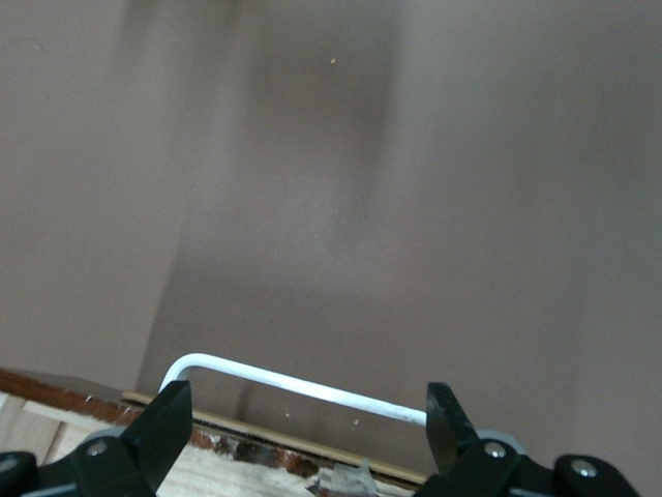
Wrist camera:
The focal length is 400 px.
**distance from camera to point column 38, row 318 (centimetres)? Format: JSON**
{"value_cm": 35.5}

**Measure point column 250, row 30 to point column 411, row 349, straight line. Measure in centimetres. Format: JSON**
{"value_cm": 33.5}

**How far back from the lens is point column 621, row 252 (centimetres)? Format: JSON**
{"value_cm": 32.3}

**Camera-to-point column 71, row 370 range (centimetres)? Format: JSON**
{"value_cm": 34.4}

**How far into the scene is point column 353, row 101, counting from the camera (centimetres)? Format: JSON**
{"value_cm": 36.6}

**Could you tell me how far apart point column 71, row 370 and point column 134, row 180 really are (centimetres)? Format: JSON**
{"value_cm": 17.6}

